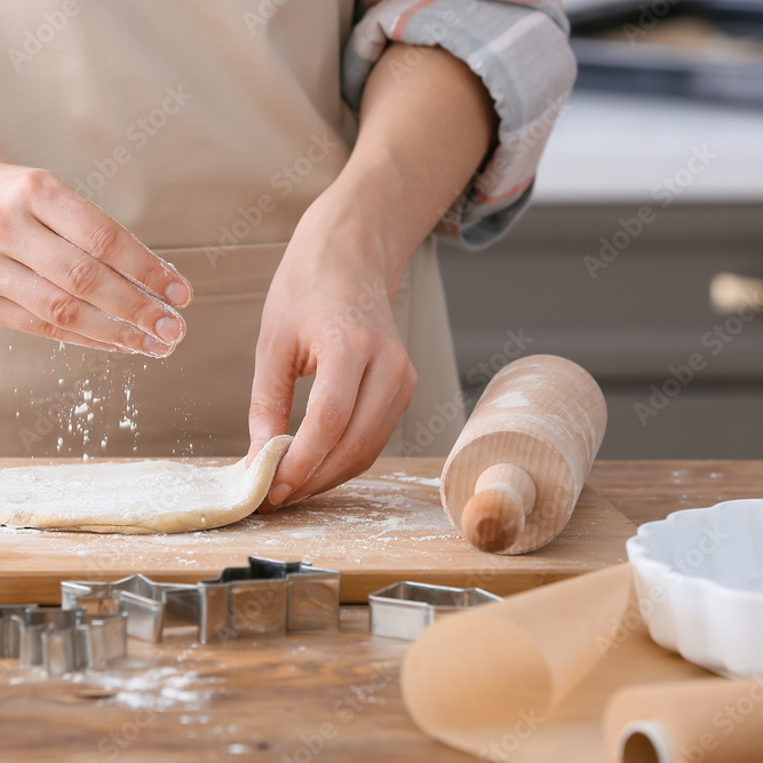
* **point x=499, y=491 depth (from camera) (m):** 0.999
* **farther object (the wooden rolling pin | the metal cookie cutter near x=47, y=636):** wooden rolling pin
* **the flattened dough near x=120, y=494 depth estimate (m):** 1.156
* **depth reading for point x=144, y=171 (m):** 1.326
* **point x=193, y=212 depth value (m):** 1.344
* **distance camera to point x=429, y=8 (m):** 1.331
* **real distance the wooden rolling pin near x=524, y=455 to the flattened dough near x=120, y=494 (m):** 0.278
